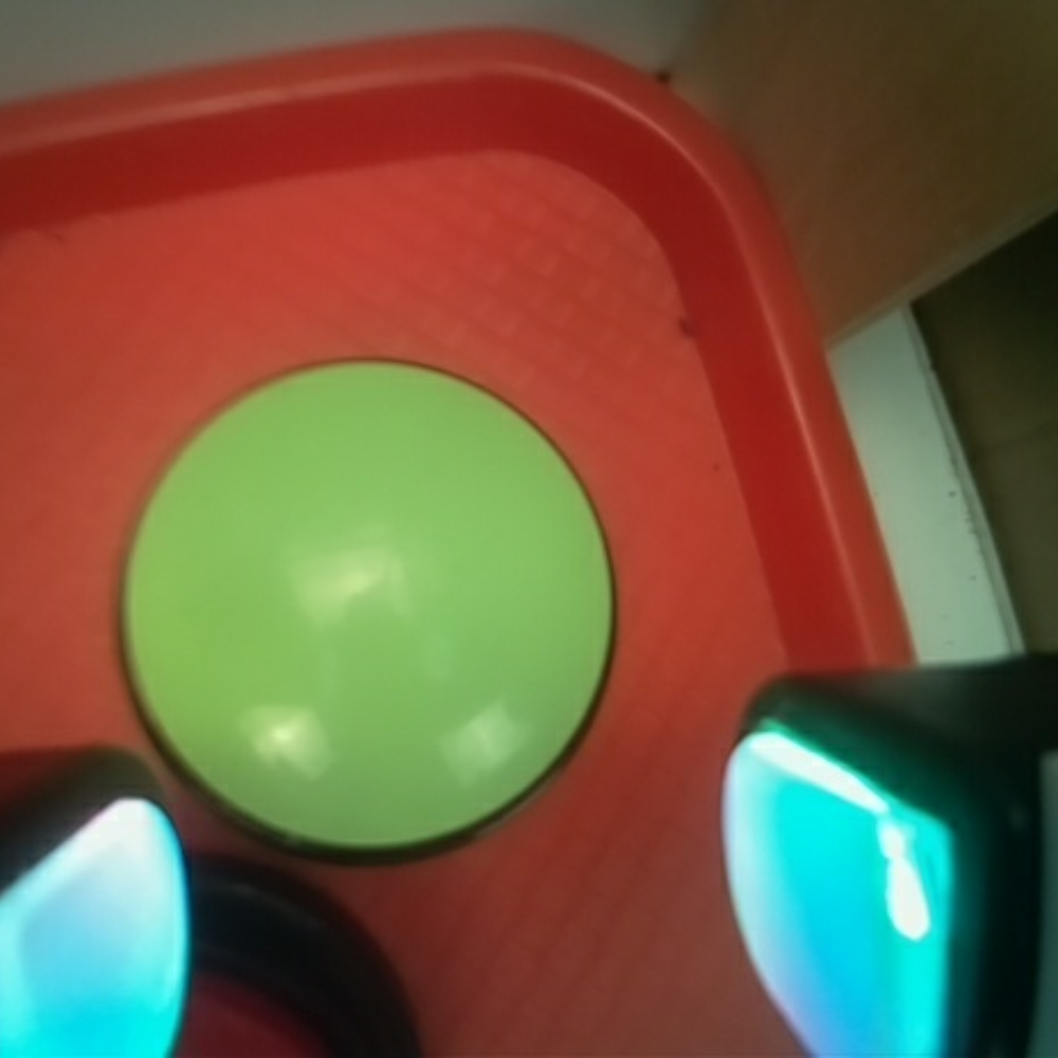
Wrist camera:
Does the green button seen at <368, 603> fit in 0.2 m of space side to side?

Yes.

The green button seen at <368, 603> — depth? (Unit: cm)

Looking through the camera, the green button seen at <368, 603> is about 11 cm away.

